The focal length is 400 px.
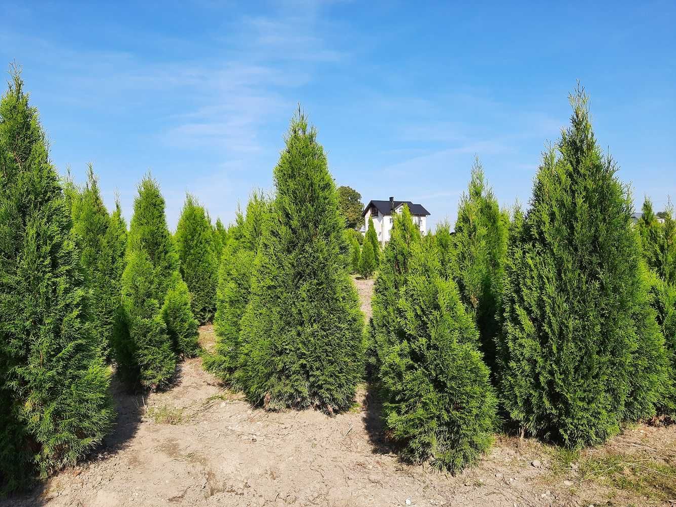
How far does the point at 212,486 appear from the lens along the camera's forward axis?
4.35 metres

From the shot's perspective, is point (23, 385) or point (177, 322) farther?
point (177, 322)

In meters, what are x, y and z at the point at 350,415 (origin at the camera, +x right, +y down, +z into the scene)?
(0.20, 2.54, 6.30)

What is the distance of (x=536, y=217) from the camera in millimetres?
5111

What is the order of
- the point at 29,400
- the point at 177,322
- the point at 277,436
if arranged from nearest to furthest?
the point at 29,400 → the point at 277,436 → the point at 177,322

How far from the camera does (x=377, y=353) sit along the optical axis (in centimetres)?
746

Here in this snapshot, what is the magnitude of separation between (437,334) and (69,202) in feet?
15.5

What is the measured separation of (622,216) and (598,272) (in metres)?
0.75

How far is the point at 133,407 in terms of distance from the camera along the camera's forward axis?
6768 mm

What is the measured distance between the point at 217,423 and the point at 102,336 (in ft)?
13.5

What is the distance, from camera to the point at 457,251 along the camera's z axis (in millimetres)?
7521

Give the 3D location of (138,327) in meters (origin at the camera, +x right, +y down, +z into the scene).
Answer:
(-3.55, 1.31, 7.15)

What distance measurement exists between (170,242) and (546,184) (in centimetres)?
822

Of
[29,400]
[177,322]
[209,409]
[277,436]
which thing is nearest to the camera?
[29,400]

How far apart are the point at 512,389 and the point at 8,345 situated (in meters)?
5.74

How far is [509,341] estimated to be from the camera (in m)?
5.11

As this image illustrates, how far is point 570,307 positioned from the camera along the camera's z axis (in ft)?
15.9

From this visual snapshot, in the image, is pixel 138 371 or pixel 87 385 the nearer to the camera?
pixel 87 385

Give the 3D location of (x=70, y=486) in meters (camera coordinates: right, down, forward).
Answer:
(-2.82, 2.46, 4.24)

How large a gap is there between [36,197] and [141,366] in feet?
12.7

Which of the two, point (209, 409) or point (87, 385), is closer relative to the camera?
point (87, 385)

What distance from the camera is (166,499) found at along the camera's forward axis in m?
4.08

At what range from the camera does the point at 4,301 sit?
4.08 m
